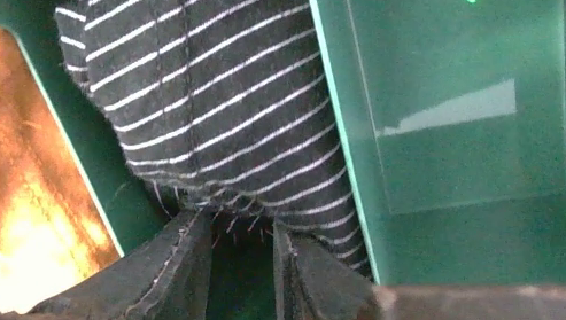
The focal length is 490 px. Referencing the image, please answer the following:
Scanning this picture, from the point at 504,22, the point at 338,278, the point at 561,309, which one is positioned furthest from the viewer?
the point at 504,22

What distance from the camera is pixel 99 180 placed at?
0.12 m

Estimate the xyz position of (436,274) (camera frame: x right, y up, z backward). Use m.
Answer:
(0.046, -0.035, -0.151)

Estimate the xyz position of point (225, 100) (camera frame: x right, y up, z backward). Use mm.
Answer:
(-11, 12, -96)

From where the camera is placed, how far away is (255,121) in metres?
0.10

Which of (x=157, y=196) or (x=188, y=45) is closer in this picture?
(x=188, y=45)

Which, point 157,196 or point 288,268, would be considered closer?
point 288,268

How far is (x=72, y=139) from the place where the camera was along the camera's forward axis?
108mm

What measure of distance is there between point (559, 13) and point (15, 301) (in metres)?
0.17

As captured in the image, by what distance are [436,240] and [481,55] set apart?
0.06 m

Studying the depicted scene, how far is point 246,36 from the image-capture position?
3.72 inches

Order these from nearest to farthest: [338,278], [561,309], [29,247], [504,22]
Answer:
[561,309]
[338,278]
[29,247]
[504,22]

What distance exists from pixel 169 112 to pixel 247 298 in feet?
0.27

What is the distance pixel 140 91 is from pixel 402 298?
0.07 meters

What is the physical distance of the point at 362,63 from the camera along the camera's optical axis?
0.16 meters

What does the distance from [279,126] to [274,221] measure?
26 mm

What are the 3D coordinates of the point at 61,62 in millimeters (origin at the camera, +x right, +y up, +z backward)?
(-49, 22, -106)

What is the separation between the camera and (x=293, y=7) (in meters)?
0.10

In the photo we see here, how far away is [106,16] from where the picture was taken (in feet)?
0.29

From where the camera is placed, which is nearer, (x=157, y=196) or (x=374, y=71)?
(x=157, y=196)

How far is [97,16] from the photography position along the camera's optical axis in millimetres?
89

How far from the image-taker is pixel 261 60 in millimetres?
96
